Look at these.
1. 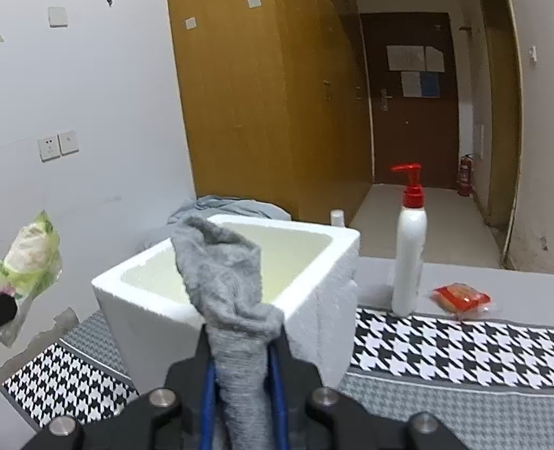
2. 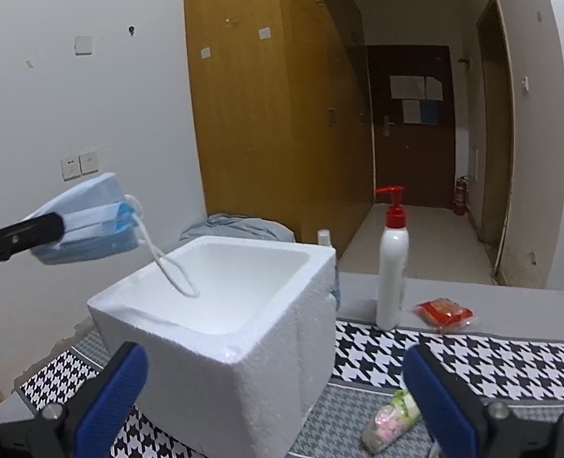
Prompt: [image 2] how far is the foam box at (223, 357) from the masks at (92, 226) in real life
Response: The real-world distance between the masks at (92, 226) and the foam box at (223, 357) is approximately 11.4cm.

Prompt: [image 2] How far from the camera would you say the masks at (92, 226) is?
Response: The camera sees the masks at (92, 226) at a depth of 16.6cm.

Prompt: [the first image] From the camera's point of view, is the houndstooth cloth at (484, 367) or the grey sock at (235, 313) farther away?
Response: Of the pair the grey sock at (235, 313) and the houndstooth cloth at (484, 367), the one farther out is the houndstooth cloth.

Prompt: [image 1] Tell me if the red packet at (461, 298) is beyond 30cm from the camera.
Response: yes

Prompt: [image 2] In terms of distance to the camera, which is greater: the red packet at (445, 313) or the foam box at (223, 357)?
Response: Depth comparison of the red packet at (445, 313) and the foam box at (223, 357): the farther is the red packet.

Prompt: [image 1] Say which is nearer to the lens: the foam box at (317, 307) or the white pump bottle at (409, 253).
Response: In the comparison between the foam box at (317, 307) and the white pump bottle at (409, 253), the closer to the camera is the foam box.

